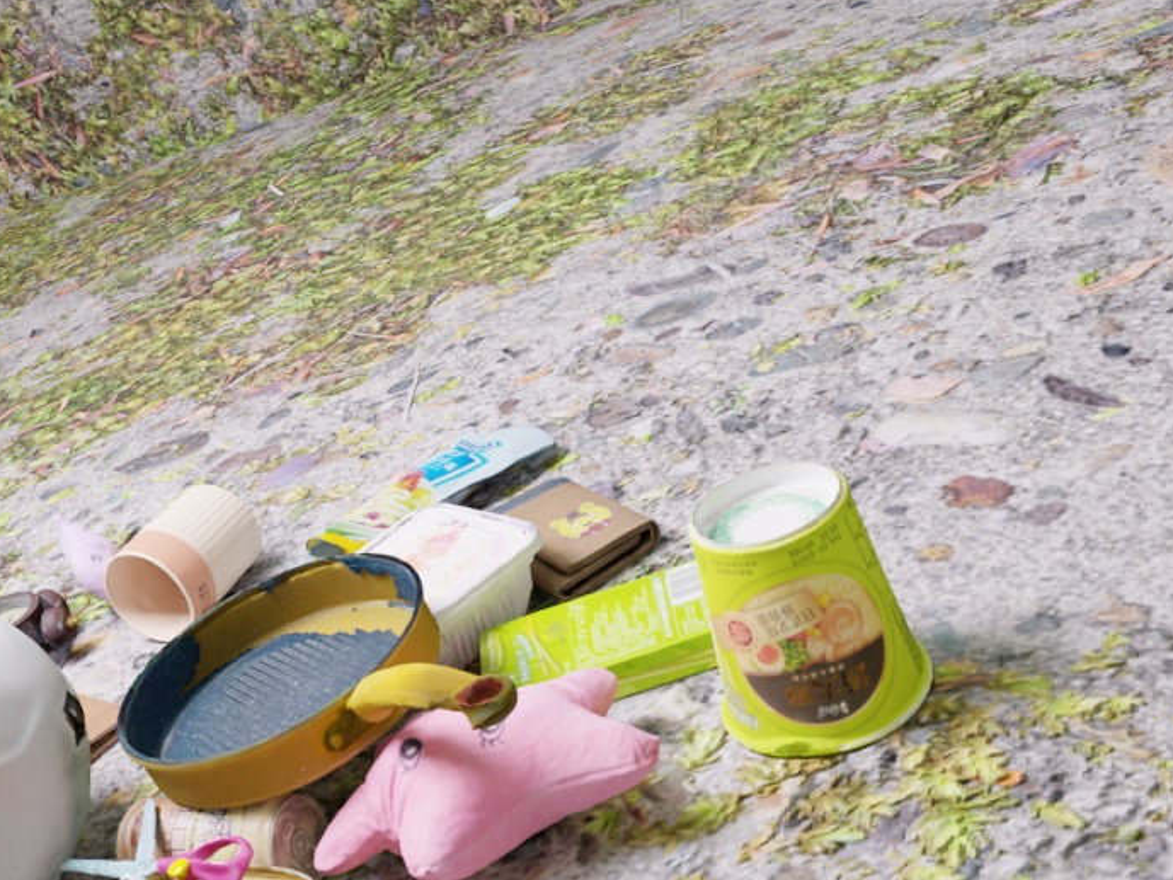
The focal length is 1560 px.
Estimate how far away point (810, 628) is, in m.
0.75
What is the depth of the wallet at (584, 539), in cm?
106.0
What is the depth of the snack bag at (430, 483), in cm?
120.1
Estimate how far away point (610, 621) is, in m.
0.92
